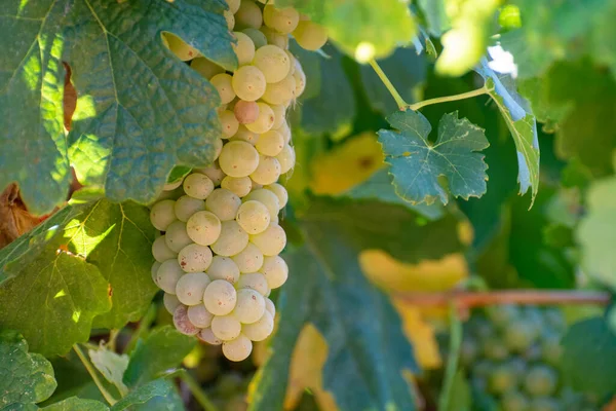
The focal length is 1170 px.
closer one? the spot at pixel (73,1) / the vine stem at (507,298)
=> The spot at pixel (73,1).
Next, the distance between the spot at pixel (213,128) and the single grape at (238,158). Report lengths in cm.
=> 1.7 cm.
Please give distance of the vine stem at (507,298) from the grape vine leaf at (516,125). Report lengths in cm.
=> 31.7 cm.
